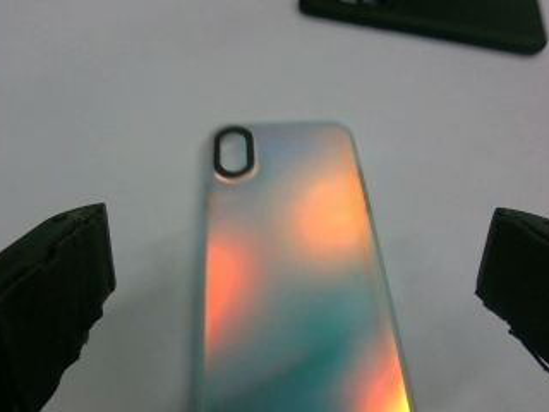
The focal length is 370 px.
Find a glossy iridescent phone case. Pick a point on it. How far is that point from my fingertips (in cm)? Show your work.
Where the fingertips would meet: at (292, 231), depth ≈ 11.4 cm
Glossy iridescent phone case: at (295, 275), depth ≈ 15.6 cm
Forward = object depth - fingertip depth = 15.6 - 11.4 = 4.2 cm
Right of the fingertips ≈ 0.5 cm
Down from the fingertips ≈ 2.1 cm
Distance = √(forward² + right² + down²) = √(4.2² + 0.5² + 2.1²) = 4.7 cm
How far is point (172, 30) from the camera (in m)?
0.246
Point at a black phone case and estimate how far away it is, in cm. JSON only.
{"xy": [424, 16], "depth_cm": 24.5}
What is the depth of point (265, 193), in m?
0.177
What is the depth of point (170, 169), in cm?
18.7
